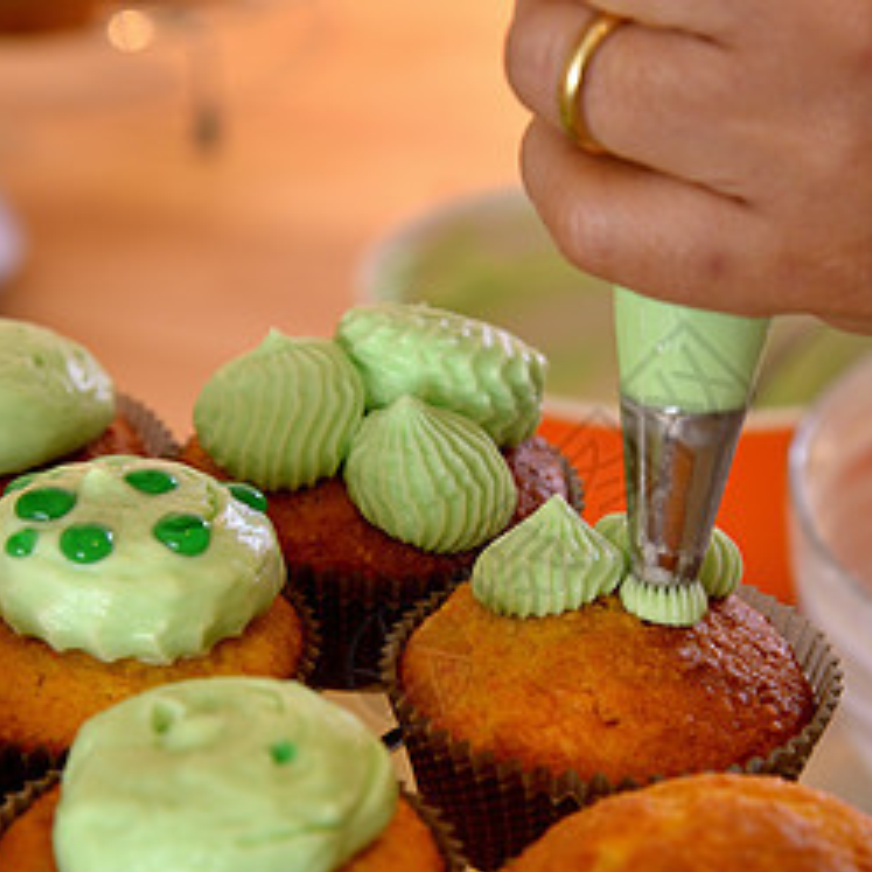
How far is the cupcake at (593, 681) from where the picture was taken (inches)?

The cupcake at (593, 681) sits about 16.7 in away.

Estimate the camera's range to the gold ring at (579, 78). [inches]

The depth is 15.1 in.

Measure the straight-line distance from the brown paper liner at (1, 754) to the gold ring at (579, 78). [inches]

Looks like 5.6 in.

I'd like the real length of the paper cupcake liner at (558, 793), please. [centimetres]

I'd put the paper cupcake liner at (558, 793) at 7.0 cm.

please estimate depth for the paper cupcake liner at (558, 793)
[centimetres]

Roughly 42.2 cm from the viewpoint.

